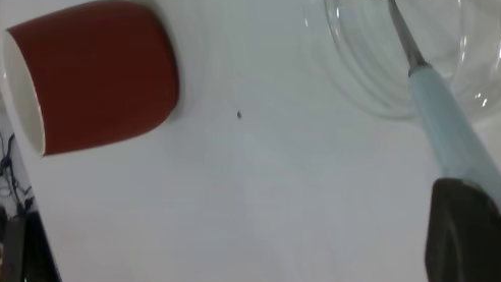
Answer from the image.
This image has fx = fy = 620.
Find the true width of the red cup. (in millimetres) Roughly is fine.
~111 mm
What's the z-distance of the red cup from the camera? (in millimetres) Roughly is fine.
~354 mm
